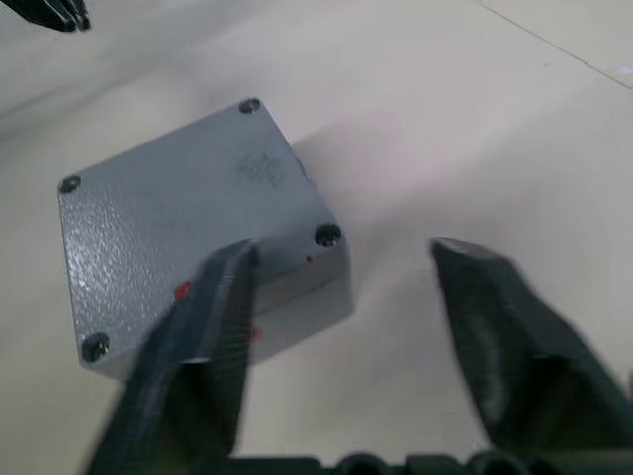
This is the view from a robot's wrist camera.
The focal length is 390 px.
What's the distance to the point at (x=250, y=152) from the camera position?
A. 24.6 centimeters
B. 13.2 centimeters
B
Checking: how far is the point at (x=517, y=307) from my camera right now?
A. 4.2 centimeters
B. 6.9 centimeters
B
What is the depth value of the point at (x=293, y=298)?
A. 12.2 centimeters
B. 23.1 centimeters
A
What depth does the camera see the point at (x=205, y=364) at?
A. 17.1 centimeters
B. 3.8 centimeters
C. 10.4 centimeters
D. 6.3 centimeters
D
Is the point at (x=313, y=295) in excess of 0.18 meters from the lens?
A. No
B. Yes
A
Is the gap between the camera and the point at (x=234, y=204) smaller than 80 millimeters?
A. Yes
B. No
B
